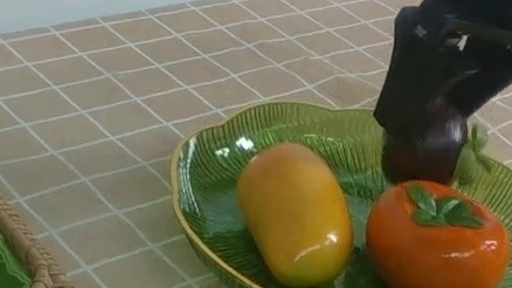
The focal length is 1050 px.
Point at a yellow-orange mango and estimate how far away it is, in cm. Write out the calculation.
Position in the image: (290, 198)
Opposite edges: (253, 237), (342, 194)
Span in pixels = √((342 − 253)² + (237 − 194)²) = 99 px
Real span ≈ 5.9 cm
Distance = focal length × real span ÷ span in pixels = 1050 × 5.9 ÷ 99 = 62.6 cm
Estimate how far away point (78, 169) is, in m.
0.721
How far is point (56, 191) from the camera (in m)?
0.695
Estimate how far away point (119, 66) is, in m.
0.859
